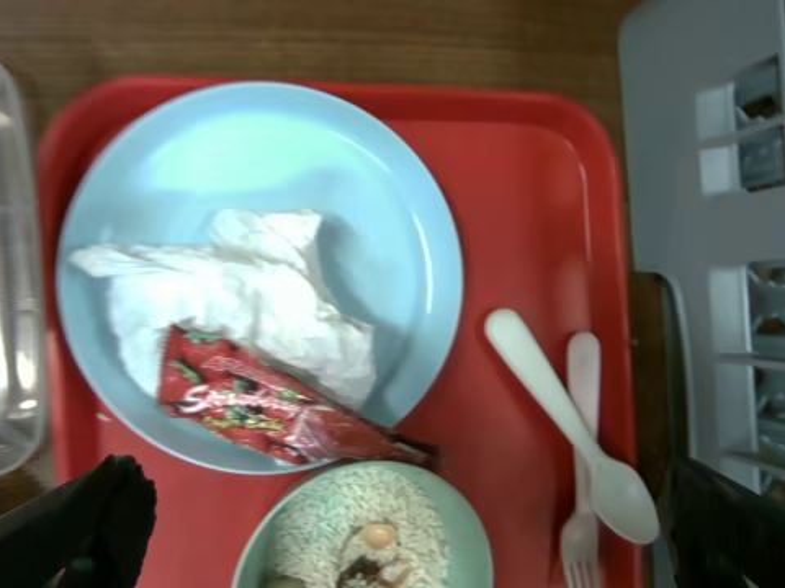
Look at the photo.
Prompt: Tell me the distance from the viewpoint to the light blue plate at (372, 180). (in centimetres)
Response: The depth is 28.0 cm.

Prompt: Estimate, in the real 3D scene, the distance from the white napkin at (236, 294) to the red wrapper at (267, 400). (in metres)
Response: Estimated: 0.052 m.

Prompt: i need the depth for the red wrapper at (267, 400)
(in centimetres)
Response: Depth: 24.1 cm.

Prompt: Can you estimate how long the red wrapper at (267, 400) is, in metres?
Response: About 0.107 m.

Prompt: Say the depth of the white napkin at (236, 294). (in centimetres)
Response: The camera is 22.3 cm from the white napkin at (236, 294).

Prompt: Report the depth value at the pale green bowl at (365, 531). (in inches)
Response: Depth: 10.6 in.

